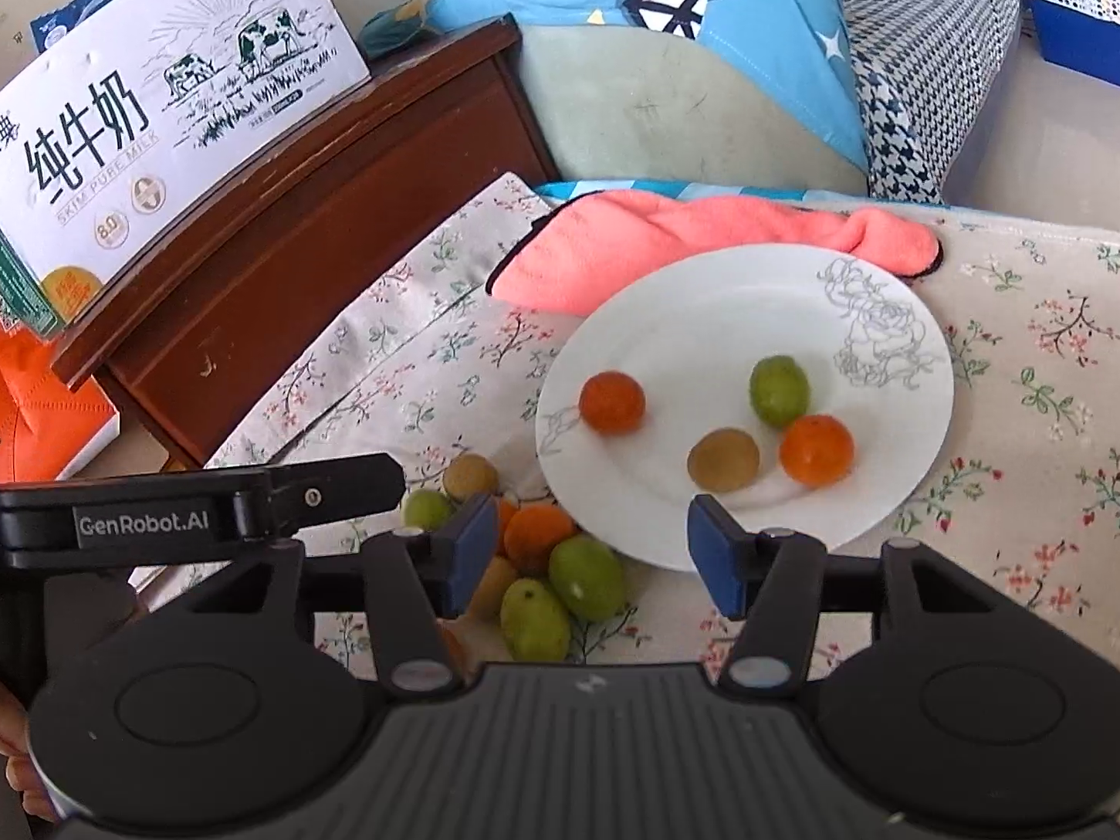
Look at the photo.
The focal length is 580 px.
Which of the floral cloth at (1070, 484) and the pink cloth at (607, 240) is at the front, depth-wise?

the floral cloth

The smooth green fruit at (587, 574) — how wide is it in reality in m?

0.027 meters

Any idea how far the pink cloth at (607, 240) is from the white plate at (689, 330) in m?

0.102 meters

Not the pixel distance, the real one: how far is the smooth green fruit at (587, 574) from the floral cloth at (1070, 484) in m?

0.209 meters

